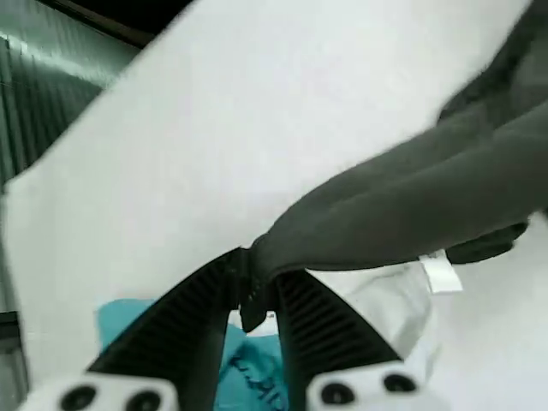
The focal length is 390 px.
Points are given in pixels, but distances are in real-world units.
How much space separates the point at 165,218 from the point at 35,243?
0.796 ft

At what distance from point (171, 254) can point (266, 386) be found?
0.167 m

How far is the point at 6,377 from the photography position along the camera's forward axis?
51.7cm

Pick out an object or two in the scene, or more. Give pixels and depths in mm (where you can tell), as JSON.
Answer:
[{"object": "teal shirt", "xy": [249, 369], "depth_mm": 272}, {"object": "dark shirt", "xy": [411, 206]}, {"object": "white shirt", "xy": [394, 303], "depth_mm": 263}]

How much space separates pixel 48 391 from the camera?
0.070 meters

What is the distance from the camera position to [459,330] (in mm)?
247

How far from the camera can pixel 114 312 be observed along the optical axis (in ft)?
1.062

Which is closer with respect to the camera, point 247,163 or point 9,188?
point 247,163

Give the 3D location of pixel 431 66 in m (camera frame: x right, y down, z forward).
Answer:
(0.113, -0.100, 0.279)

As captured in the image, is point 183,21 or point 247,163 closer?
point 247,163

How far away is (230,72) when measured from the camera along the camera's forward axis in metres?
0.378

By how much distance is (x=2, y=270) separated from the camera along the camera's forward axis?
55.1 centimetres

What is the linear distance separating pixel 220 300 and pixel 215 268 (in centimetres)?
1.5

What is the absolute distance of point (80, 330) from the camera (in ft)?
1.452

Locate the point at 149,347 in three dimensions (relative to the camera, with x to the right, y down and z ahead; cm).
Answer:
(-2.8, 3.2, 8.8)

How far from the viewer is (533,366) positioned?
22.5 centimetres

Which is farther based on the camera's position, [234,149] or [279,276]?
[234,149]

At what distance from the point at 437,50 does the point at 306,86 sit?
0.344 ft
